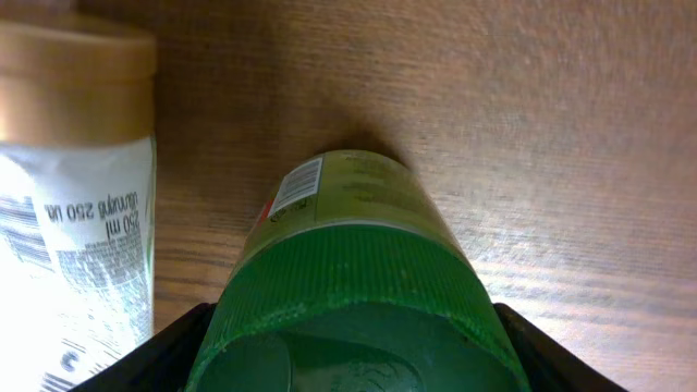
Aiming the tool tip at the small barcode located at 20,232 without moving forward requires 3.4 inches left and 0.9 inches up.
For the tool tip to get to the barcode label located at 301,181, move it 0.5 inches left, 1.2 inches up and 1.1 inches forward.
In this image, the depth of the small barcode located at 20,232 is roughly 3.6 inches.
